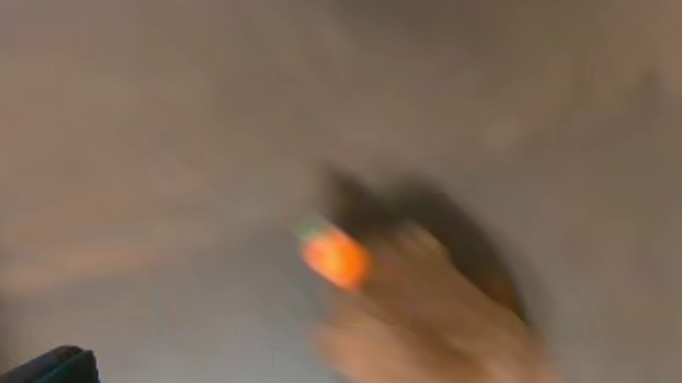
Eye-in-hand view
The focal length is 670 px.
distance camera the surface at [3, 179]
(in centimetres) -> 36.3 centimetres
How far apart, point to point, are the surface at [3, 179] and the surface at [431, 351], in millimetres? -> 241 millimetres
